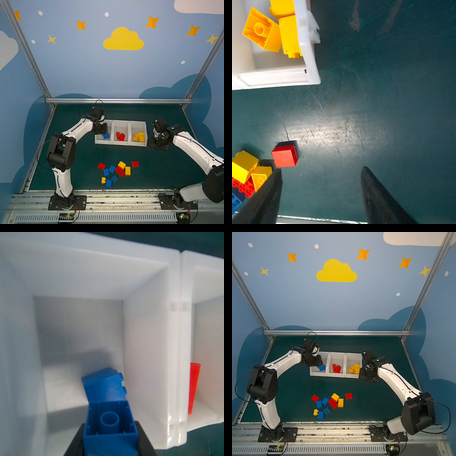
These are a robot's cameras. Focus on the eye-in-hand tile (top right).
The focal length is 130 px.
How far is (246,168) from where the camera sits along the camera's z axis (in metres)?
0.204

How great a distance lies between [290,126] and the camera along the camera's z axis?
0.211 m

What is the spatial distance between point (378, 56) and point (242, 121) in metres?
0.253

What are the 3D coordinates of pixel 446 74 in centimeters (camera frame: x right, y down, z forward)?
(13.2, -4.7, 19.6)

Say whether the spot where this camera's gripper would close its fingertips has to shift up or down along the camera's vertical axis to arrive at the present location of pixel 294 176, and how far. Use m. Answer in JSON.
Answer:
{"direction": "down", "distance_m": 0.073}

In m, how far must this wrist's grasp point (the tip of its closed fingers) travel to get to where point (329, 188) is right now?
0.180

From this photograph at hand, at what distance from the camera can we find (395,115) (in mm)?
210

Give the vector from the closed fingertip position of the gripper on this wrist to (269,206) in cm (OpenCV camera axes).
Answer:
(-2.4, 0.8, -2.3)

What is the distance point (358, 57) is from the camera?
184mm

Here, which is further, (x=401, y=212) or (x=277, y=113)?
(x=277, y=113)

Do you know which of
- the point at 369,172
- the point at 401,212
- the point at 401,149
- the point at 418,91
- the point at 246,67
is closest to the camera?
the point at 401,212

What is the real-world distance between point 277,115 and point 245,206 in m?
0.167

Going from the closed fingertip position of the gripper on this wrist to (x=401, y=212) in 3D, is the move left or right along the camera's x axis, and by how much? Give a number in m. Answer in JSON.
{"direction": "right", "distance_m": 0.046}

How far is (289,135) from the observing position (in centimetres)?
21.6

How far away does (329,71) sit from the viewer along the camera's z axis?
0.187 m

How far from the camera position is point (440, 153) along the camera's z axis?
9.06 inches

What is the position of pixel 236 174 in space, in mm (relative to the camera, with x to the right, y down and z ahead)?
(-198, 108, 203)

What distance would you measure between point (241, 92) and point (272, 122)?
0.074 meters

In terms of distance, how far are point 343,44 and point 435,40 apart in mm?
116

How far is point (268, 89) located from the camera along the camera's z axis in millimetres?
191

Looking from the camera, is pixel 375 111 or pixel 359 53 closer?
pixel 359 53

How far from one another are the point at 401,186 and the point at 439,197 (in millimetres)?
61

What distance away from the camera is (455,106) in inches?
8.23

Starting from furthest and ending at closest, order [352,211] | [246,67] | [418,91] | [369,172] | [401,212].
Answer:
[352,211] → [418,91] → [246,67] → [369,172] → [401,212]

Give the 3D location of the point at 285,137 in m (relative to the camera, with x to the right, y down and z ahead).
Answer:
(-0.106, 0.043, 0.217)

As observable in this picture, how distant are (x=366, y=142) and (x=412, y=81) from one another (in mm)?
108

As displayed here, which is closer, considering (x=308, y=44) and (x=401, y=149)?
(x=308, y=44)
